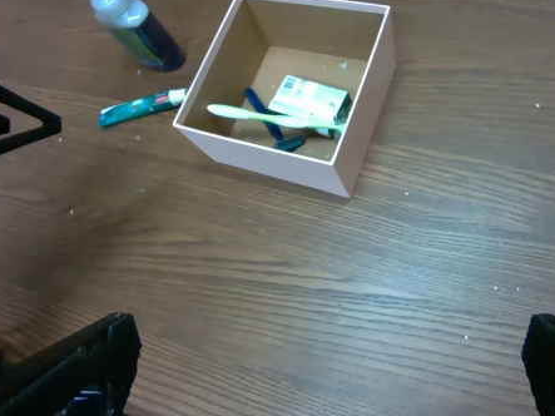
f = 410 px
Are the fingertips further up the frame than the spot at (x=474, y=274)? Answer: No.
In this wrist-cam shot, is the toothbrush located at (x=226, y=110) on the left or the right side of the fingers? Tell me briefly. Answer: Left, I think.
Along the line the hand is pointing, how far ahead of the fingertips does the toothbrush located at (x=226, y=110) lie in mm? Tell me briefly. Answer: Approximately 395 millimetres.
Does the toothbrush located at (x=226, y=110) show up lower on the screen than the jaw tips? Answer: No.
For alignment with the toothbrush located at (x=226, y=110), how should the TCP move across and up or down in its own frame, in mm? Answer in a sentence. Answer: Shift 118 millimetres to the left and 43 millimetres down.
